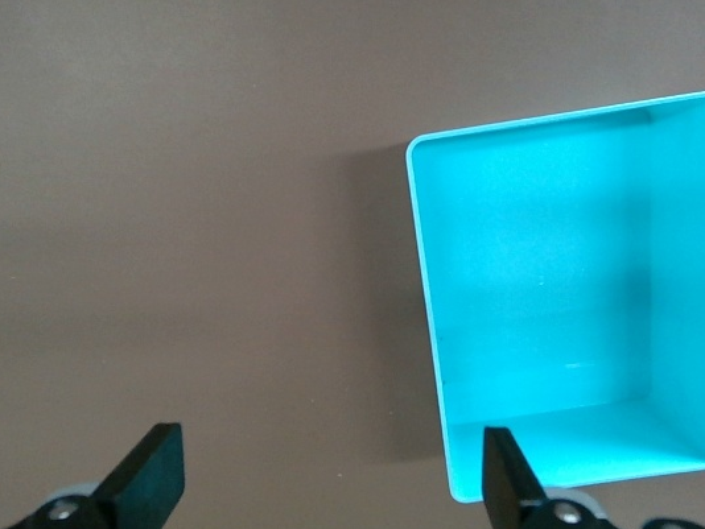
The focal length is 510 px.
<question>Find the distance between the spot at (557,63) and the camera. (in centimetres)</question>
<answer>43.5 centimetres</answer>
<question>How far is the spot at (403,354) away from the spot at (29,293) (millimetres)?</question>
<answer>370 millimetres</answer>
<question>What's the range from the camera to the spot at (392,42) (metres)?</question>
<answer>0.433 metres</answer>
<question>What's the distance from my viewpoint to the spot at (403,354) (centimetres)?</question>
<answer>51.7 centimetres</answer>
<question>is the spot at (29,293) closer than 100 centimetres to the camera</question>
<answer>yes</answer>
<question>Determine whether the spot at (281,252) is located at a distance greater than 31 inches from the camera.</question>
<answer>no</answer>
